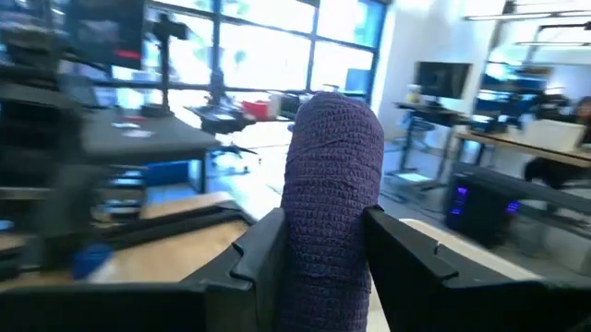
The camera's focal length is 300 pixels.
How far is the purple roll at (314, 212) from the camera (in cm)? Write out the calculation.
True size ~ 2.6 cm
Endpoints: (284, 210), (360, 217)
Size in pixels = sqrt((360 - 284)**2 + (217 - 210)**2) = 76 px
Distance = focal length * true size / size in pixels = 300 * 2.6 / 76 = 10.3 cm
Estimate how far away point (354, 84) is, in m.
4.802
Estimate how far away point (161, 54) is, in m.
1.163
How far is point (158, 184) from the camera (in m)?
2.857
